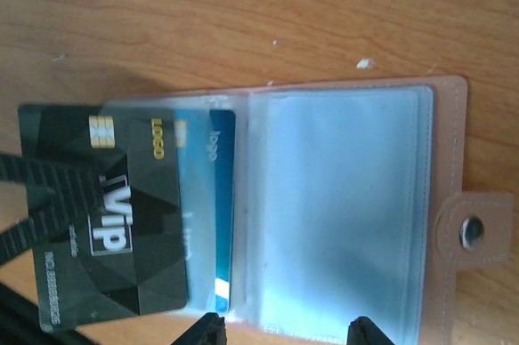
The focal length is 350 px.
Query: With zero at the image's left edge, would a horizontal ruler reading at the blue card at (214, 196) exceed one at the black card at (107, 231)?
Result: yes
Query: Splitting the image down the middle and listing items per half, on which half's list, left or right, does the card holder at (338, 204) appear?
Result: right
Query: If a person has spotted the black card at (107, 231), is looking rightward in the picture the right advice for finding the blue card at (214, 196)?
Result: yes
